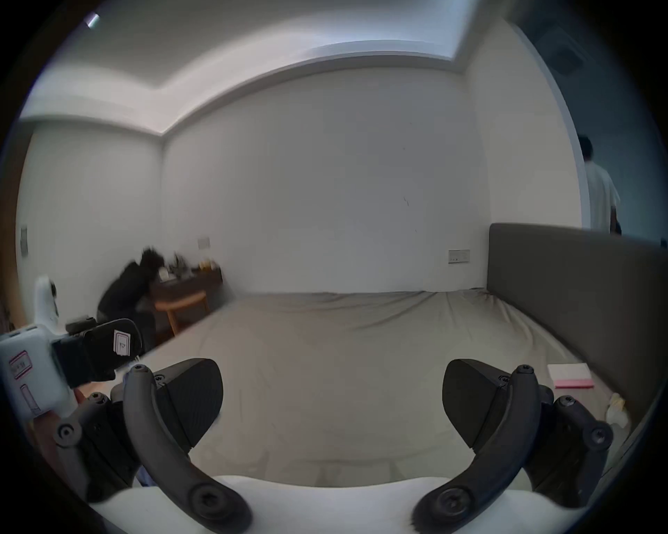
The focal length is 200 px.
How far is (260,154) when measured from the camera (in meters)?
1.322

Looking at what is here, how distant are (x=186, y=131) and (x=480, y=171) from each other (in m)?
2.728

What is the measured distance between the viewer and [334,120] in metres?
1.174

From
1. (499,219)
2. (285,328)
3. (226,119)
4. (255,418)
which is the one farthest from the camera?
(226,119)

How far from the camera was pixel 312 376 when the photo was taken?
61.8cm

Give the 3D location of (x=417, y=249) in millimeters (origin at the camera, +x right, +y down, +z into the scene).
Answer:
(589, -130, 1317)

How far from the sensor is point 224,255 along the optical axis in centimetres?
160.6

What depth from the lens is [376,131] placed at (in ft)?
3.780

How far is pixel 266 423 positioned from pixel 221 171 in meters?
1.799

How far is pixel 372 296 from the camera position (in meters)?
1.234

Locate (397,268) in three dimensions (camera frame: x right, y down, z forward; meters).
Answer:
(0.453, 0.006, 1.376)

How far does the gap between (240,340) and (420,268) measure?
124.4 cm

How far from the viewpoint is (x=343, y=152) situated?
1.231 m

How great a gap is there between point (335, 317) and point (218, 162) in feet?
5.298

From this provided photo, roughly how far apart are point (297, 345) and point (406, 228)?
3.370 feet

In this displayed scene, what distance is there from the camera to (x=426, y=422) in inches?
14.58

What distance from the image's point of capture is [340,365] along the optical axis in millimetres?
660

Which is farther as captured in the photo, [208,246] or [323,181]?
[208,246]

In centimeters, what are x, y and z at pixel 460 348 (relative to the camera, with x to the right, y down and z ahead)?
(47.9, 30.7, 61.2)

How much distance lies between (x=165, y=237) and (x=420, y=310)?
8.410ft

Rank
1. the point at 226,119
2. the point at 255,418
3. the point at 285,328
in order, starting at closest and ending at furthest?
the point at 255,418 < the point at 285,328 < the point at 226,119

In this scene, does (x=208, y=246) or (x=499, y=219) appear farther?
(x=208, y=246)

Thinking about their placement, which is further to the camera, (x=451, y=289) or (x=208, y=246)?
(x=208, y=246)
